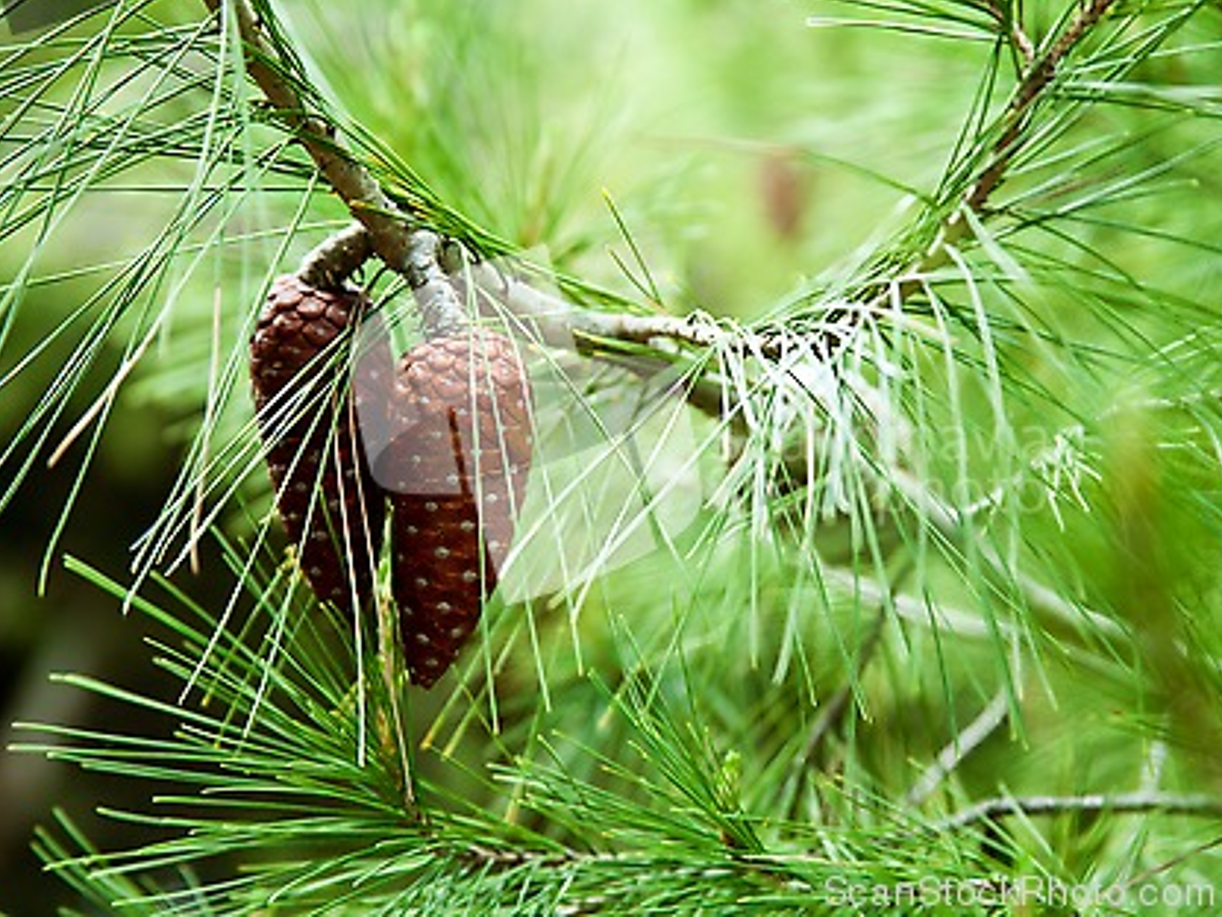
<question>Need to know how long the brown pine cone near [453, 486] is before moving on.</question>
<answer>83 millimetres</answer>
<question>Not the length, the width: how wide is the brown pine cone near [453, 486]?</question>
<answer>31 millimetres</answer>
<question>What's the depth of the brown pine cone near [453, 486] in this frame?</question>
<answer>563 millimetres</answer>
